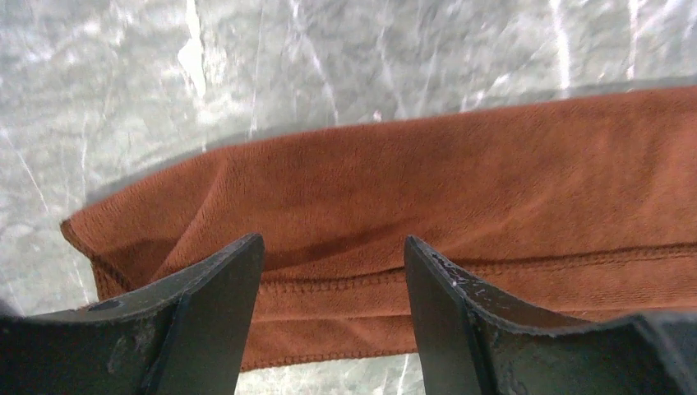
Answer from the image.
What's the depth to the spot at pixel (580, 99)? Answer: 0.183 m.
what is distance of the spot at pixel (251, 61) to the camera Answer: 0.183 m.
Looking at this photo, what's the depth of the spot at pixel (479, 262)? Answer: 0.203 m.
